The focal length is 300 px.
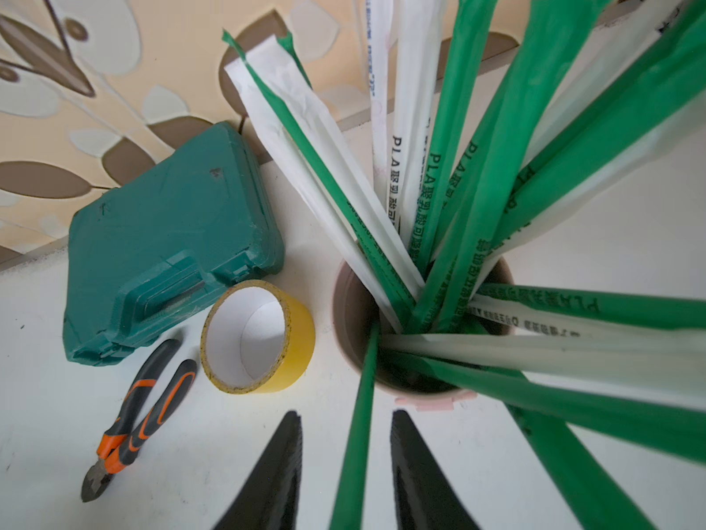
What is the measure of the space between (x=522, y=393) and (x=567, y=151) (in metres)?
0.07

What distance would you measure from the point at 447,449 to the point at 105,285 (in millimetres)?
359

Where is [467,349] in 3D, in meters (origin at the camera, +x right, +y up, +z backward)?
(0.048, -0.033, -0.127)

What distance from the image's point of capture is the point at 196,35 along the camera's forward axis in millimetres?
275

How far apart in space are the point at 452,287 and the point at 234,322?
0.22 metres

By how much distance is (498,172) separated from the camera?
3.97 inches

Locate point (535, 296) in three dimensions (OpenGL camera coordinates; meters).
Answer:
(0.072, -0.011, -0.120)

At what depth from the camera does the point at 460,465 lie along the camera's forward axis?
222 millimetres

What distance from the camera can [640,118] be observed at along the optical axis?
75mm

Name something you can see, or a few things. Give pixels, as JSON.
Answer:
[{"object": "straw", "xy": [366, 367]}]

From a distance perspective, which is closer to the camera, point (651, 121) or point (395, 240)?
point (651, 121)

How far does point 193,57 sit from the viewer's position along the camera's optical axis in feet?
0.95

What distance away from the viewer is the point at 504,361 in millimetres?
109

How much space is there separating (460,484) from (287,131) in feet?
0.81

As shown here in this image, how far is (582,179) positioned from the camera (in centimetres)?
9.1

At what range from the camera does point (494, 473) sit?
0.708 feet

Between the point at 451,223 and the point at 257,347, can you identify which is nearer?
the point at 451,223

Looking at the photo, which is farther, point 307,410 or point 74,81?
point 74,81
